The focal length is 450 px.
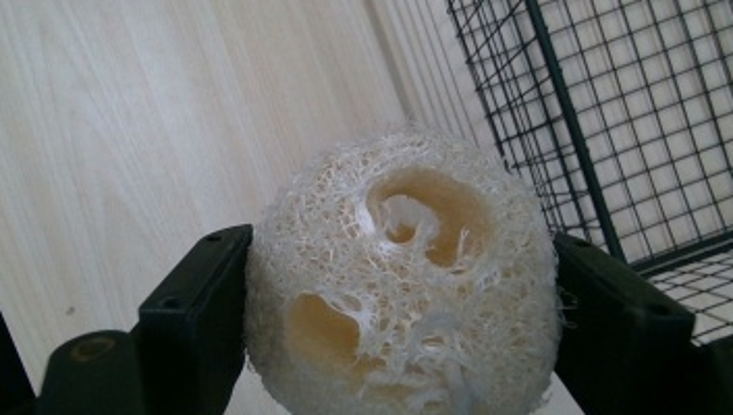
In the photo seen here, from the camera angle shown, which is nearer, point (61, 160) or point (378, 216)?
point (378, 216)

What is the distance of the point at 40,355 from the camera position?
208mm

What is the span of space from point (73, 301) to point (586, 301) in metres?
0.224

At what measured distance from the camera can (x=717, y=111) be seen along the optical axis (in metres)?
0.227

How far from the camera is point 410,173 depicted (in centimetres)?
8.4

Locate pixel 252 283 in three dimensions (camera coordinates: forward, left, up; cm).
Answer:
(8.4, 2.2, -1.4)

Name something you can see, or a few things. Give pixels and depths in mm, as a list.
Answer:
- loofah sponge [403,289]: 76 mm

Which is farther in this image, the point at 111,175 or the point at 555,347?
the point at 111,175

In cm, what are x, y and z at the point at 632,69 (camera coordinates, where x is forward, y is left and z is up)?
(22.4, -12.8, 6.6)

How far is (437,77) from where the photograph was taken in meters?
0.219

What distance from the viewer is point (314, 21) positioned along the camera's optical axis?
215mm

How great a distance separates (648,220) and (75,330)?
0.284 meters

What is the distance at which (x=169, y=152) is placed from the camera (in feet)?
0.694

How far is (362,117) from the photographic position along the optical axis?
217mm

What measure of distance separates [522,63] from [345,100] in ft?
0.284

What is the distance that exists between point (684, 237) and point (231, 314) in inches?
9.16

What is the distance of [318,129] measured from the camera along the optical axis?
21.6cm

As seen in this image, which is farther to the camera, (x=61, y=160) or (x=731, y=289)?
(x=731, y=289)
